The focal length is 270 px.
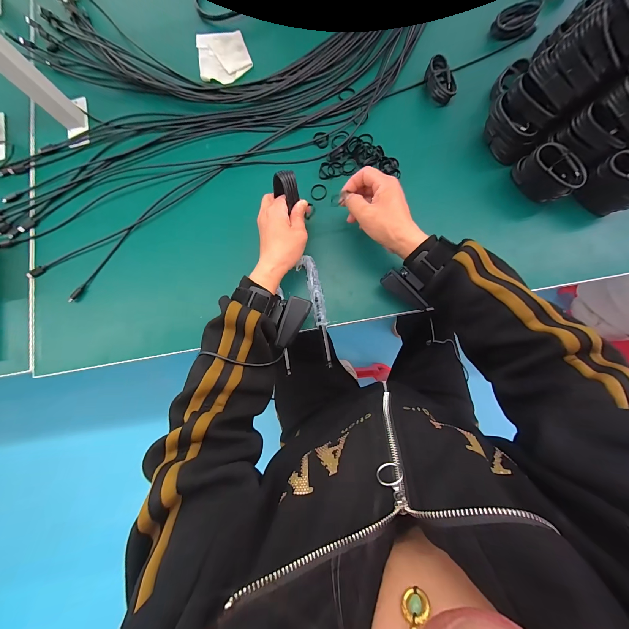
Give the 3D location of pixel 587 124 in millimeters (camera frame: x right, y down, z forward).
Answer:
(349, -243, 342)

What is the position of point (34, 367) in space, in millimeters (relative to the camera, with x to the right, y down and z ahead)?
(-447, 85, 426)

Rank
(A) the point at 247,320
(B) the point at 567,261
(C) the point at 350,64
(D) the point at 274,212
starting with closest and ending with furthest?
(A) the point at 247,320 < (D) the point at 274,212 < (B) the point at 567,261 < (C) the point at 350,64

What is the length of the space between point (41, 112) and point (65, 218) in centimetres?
21.5

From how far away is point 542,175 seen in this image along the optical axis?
369 millimetres

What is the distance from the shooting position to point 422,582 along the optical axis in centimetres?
17.0

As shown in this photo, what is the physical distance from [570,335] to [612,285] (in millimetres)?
792

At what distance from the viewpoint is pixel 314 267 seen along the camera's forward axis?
41.4 centimetres

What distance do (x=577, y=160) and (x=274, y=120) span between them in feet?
1.462

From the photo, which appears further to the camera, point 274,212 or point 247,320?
point 274,212

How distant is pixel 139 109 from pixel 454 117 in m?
0.553

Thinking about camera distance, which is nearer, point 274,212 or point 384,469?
point 384,469

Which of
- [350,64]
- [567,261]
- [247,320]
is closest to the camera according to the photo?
[247,320]

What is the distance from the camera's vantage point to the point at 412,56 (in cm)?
45.7

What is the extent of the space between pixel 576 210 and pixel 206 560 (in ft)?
2.009

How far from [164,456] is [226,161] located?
1.459 ft

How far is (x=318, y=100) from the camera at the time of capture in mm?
460

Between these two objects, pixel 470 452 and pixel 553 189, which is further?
pixel 553 189

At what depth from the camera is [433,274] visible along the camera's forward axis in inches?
12.56

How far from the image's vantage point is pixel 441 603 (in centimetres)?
15.7

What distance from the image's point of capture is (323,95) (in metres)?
0.461

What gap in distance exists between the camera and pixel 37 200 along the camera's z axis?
470 millimetres

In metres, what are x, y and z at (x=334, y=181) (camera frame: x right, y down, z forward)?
(0.032, -0.218, 0.439)
